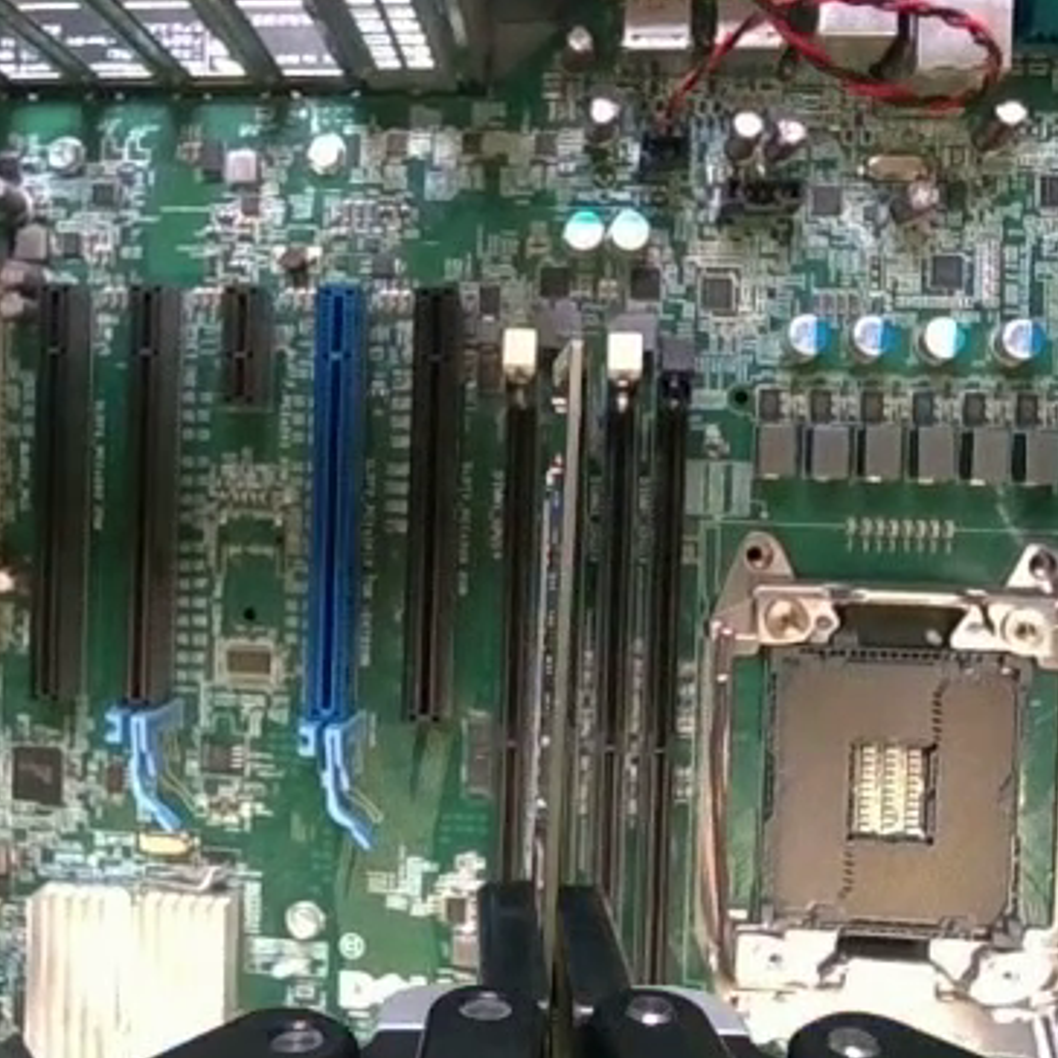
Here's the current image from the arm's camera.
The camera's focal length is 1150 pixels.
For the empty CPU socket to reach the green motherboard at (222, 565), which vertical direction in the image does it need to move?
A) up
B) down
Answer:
A
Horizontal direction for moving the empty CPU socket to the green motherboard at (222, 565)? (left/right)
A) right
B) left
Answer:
B
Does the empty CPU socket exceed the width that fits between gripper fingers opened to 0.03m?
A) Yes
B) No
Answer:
A
